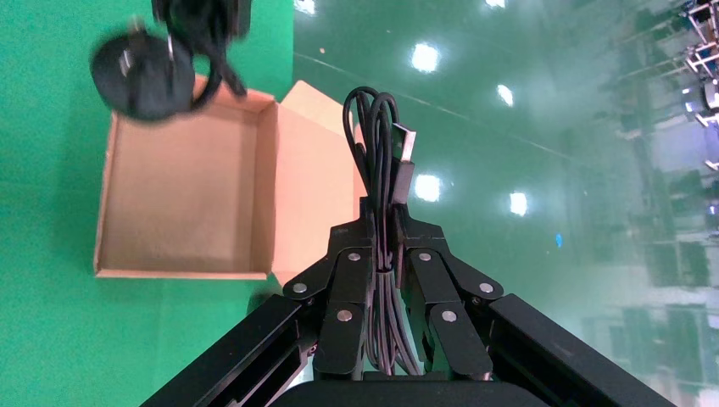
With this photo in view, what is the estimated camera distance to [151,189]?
42.6 centimetres

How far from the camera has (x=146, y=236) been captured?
0.415 meters

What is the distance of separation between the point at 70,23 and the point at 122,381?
396 mm

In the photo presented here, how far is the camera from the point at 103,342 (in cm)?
37.9

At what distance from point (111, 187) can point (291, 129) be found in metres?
0.213

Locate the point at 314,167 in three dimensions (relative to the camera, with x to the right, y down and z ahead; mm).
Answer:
(-63, -54, 501)

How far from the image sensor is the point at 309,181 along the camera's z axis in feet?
1.624

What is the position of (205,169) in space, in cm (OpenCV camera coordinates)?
(-19.7, -4.8, 46.5)

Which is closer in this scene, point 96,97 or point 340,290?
point 340,290

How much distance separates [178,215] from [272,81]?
23.6 cm

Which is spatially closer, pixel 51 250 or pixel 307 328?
pixel 307 328

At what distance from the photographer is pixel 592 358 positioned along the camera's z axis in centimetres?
7.9

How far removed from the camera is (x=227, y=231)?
0.469m

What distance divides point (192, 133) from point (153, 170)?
0.219 ft

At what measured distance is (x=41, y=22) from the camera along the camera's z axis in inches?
15.55

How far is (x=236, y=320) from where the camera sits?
0.457 m

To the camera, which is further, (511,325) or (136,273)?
(136,273)
